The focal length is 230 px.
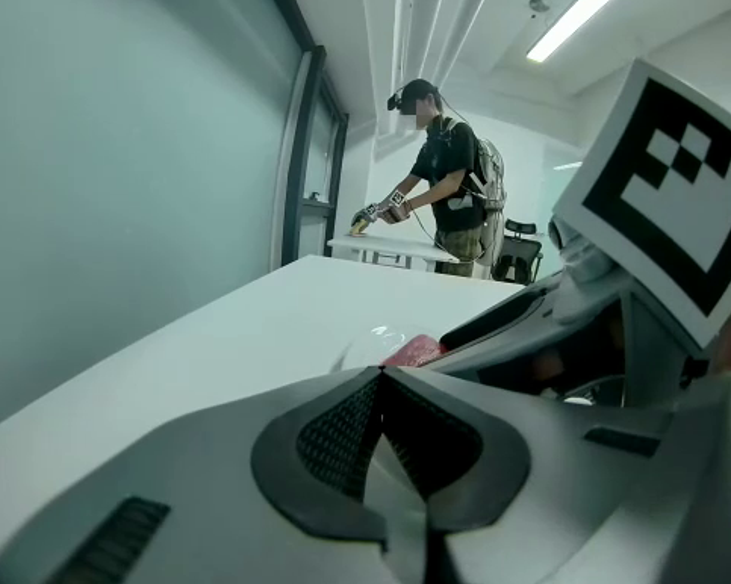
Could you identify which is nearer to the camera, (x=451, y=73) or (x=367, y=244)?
(x=367, y=244)

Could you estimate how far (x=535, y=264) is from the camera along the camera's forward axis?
8.123 ft

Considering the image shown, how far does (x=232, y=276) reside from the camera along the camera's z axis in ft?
2.866

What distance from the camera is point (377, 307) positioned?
0.345 meters

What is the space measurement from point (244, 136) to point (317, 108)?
837 millimetres

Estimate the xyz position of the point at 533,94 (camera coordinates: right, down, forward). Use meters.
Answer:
(2.517, -2.893, 2.146)

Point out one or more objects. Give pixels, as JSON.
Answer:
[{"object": "meat", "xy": [415, 353]}]

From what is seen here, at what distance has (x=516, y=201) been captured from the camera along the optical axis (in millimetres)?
2705

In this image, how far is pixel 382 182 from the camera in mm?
2825

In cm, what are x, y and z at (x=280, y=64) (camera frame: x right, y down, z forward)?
(-40.2, -98.9, 69.5)

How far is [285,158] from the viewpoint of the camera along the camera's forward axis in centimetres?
99.7

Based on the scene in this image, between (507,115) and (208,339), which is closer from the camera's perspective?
(208,339)

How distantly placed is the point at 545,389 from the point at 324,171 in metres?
2.026

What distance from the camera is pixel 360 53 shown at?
0.837 metres

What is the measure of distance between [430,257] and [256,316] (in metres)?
0.867

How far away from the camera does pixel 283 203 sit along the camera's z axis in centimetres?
109.8

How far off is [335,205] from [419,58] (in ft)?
4.486

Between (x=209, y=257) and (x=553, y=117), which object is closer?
(x=209, y=257)
